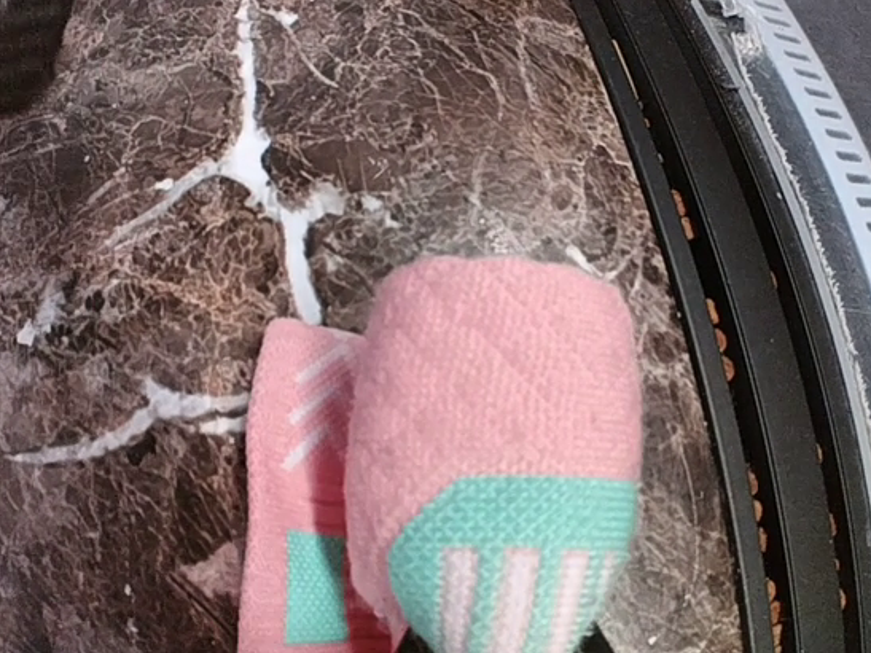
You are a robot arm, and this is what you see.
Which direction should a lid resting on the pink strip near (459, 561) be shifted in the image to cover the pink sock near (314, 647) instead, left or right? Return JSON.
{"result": "left"}
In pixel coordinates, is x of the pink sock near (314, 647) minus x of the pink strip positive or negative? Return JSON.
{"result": "negative"}
